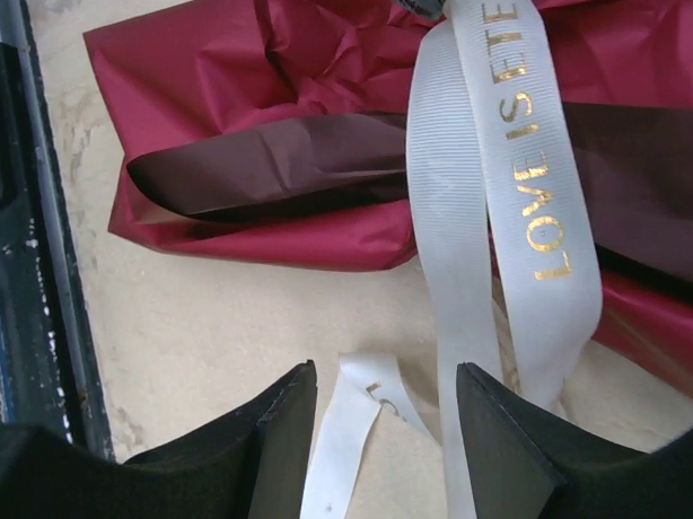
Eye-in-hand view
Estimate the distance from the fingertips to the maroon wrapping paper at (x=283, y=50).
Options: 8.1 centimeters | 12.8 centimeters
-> 12.8 centimeters
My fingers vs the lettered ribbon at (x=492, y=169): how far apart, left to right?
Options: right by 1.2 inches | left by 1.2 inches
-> right by 1.2 inches
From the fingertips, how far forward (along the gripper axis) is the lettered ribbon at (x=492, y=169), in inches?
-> 1.2 inches
